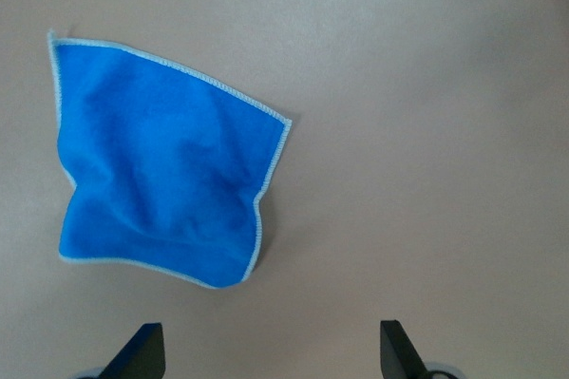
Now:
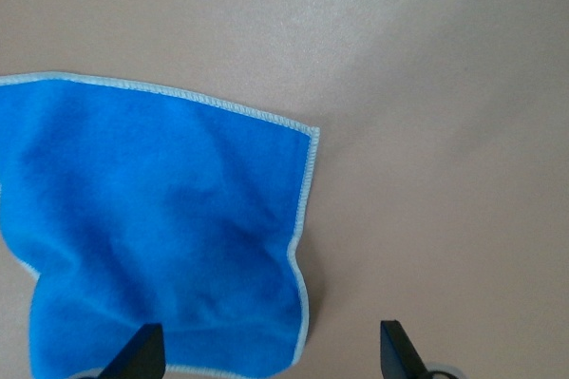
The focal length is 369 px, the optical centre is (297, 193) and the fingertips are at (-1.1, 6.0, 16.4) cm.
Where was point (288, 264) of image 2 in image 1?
[252, 209]
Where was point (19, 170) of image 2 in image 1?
[82, 107]
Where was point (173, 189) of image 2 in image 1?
[184, 141]
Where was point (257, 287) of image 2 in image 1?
[228, 220]
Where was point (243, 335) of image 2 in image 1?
[211, 253]
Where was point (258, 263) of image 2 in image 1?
[232, 204]
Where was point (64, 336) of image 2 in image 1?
[88, 228]
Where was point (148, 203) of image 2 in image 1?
[165, 147]
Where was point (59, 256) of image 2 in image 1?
[98, 171]
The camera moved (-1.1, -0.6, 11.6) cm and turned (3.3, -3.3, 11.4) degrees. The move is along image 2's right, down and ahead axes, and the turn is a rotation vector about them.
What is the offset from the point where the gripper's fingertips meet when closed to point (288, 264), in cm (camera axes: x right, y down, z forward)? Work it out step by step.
Match in image 1: (252, 209)
Lens distortion: small
With the camera's turn undone = (252, 209) rotated by (-3.3, 3.3, -11.4) degrees = (279, 237)
Shift in y = 237 - 264 = -27 px
Pixels from centre = 237 - 193 = 44 px
Depth = (focal length * move down - pixels from centre * move ahead) / shift = (369 * (-0.6) - 44 * 11.6) / (-27) = (-221.4 - 510.4) / (-27) = -731.8 / (-27) = 27.1 cm
Right of the camera = (x - centre x) * depth / focal length = (288 - 297) * 27.1 / 369 = -0.7 cm
Down from the camera = (y - centre y) * depth / focal length = (264 - 193) * 27.1 / 369 = 5.2 cm
Offset = (right, down, depth) - fingertips = (-0.7, 5.2, 27.1) - (-1.1, 6.0, 16.4) = (0.4, -0.8, 10.7) cm
Between the fingers? no
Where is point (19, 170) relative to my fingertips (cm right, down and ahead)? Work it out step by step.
Match in image 1: (82, 107)
Lens distortion: small
With the camera's turn undone = (82, 107) rotated by (-3.3, 3.3, -11.4) degrees = (101, 172)
Shift in x = 101 - 19 = 82 px
Pixels from centre = 101 - 297 = -196 px
Depth = (focal length * move right - pixels from centre * move ahead) / shift = (369 * (-1.1) - (-196) * 11.6) / 82 = (-405.9 - (-2273.6)) / 82 = 1867.7 / 82 = 22.8 cm
Right of the camera ≈ -17.4 cm
Down from the camera ≈ -1.4 cm
Offset = (right, down, depth) - fingertips = (-17.4, -1.4, 22.8) - (-1.1, 6.0, 16.4) = (-16.3, -7.4, 6.4) cm
Between the fingers? no
